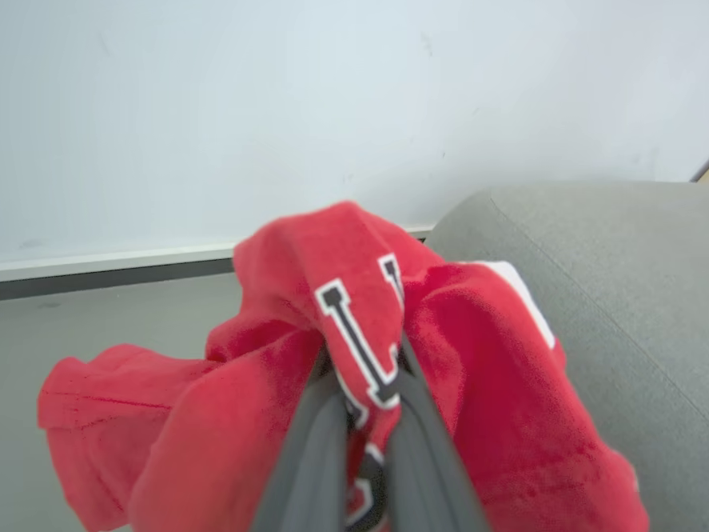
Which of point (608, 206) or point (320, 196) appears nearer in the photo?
point (608, 206)

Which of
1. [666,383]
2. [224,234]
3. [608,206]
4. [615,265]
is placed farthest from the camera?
[224,234]

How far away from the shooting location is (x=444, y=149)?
0.764 meters

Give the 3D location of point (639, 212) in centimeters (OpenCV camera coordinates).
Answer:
(39.7, -7.5, 53.6)

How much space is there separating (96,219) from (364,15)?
46.9cm

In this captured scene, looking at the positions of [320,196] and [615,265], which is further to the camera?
[320,196]

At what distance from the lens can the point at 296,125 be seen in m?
0.597

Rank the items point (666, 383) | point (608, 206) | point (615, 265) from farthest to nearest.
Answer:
point (608, 206), point (615, 265), point (666, 383)

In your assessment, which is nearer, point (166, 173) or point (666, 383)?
point (666, 383)

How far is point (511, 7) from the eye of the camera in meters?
0.611

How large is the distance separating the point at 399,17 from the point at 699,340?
538mm

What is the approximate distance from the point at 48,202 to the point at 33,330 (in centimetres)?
19.6

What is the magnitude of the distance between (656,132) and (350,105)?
3.158 feet

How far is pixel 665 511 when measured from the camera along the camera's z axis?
0.340 meters

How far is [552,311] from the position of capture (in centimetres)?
43.9

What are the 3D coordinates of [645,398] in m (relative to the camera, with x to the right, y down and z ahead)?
(0.286, 0.130, 0.367)

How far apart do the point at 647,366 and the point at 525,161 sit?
2.084 feet

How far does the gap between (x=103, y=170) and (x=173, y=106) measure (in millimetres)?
128

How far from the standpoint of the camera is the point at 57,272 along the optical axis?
1.889 feet

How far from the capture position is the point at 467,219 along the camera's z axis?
0.550 metres

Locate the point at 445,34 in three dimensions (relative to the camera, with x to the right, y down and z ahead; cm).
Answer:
(13.8, -35.0, 59.7)

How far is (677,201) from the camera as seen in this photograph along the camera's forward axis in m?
0.600

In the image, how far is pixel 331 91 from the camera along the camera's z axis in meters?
0.583
